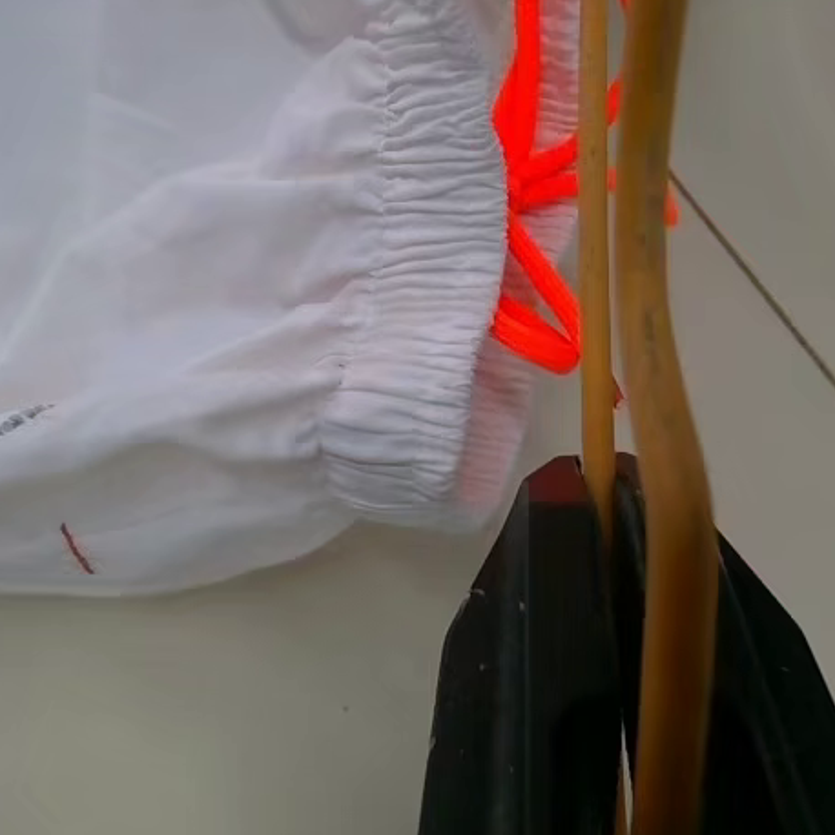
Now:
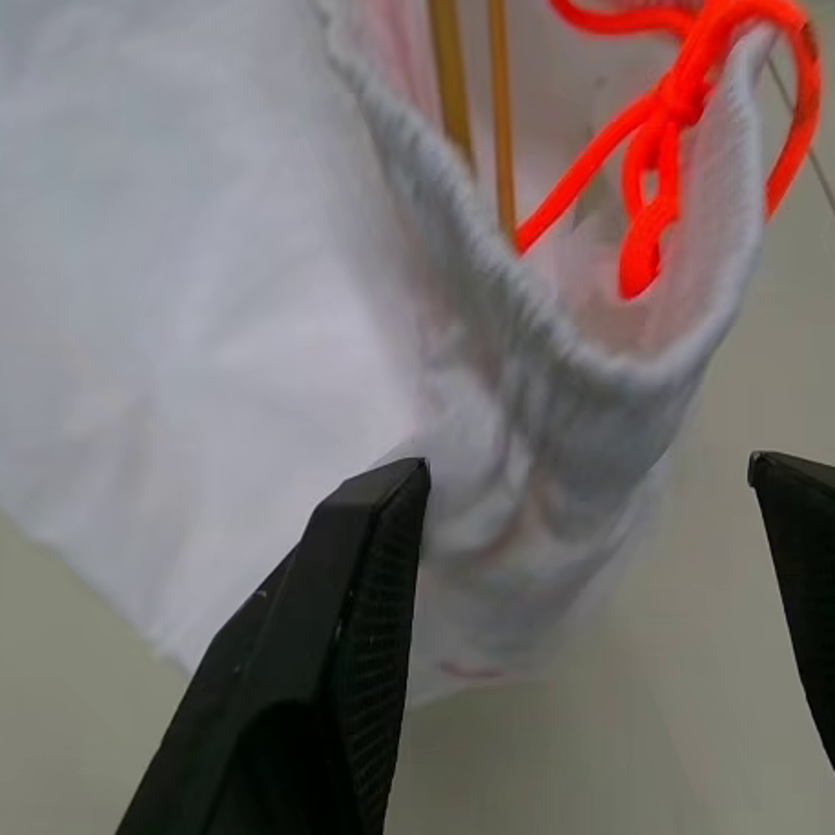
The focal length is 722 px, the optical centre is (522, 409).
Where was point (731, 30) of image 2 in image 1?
moved
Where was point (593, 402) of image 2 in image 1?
moved
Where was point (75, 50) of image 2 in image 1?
out of view
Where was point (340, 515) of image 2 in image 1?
on the gripper
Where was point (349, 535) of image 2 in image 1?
on the gripper
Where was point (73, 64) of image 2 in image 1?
out of view
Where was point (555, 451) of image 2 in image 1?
moved
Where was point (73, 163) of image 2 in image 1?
out of view
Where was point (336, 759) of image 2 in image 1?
on the gripper
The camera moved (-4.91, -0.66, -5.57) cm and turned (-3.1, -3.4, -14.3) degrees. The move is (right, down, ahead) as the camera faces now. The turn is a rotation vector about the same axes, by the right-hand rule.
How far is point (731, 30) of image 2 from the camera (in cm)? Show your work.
Same point in image 1: it moved, so can't triangulate
Depth: about 9.2 cm
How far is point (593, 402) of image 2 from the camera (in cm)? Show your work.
Same point in image 1: it moved, so can't triangulate
Depth: about 8.1 cm
